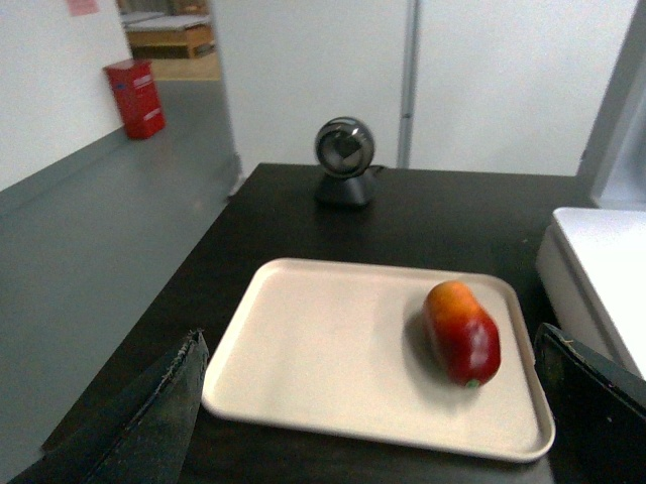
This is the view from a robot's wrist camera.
Do you know how wide the dark red mango is?
2.4 in or so.
how big is the dark red mango lengthwise
Around 4.2 in long.
Say how far the dark red mango is from the beige tray.
Roughly 5.5 in.
